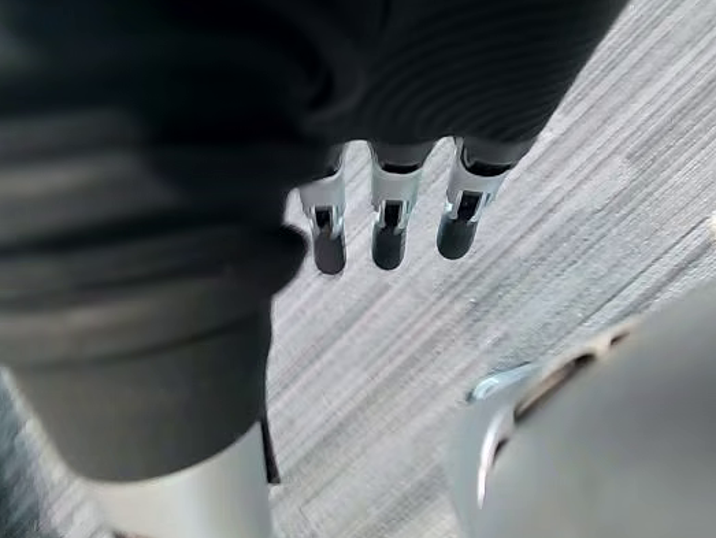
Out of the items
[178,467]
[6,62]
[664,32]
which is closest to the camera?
[6,62]

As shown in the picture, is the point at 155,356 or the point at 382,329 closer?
the point at 155,356

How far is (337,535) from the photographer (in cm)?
57.9

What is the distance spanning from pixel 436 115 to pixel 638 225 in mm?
533

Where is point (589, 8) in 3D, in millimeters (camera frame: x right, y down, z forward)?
(29, -33, 55)

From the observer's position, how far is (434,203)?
58.2 centimetres

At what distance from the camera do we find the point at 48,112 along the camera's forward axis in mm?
39

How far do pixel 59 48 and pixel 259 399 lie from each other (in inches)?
2.08

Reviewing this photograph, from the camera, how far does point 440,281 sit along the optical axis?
1.863 feet

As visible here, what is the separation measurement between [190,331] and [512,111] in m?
0.060

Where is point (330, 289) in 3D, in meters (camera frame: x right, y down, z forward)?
(-0.042, 0.032, 0.627)

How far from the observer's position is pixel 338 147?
0.067 metres

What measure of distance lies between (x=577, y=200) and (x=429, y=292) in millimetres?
214

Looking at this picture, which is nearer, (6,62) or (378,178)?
(6,62)

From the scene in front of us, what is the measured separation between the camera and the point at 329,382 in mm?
611

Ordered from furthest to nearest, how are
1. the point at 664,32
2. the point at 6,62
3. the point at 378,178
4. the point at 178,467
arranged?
the point at 664,32 → the point at 378,178 → the point at 178,467 → the point at 6,62

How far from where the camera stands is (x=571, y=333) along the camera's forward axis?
1.651 feet

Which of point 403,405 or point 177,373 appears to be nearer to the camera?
point 177,373

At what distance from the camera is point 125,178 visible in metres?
0.043

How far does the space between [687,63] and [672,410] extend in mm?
505

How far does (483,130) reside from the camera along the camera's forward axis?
74mm

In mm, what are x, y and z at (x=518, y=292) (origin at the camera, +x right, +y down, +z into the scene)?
(204, 30, 531)
